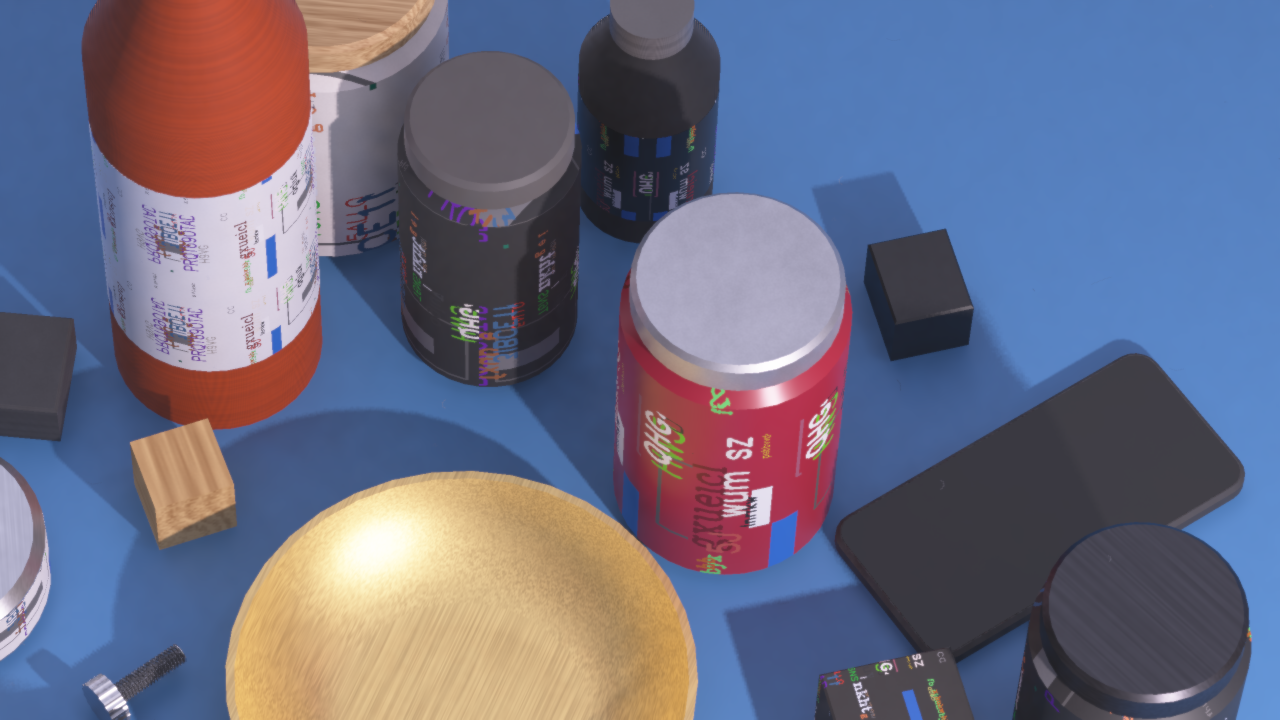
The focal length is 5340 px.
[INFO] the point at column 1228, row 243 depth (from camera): 6.5 ft.
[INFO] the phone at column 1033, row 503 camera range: 6.3 ft.
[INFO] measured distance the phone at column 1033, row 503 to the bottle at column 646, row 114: 0.6 ft.
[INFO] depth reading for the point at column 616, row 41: 6.2 ft.
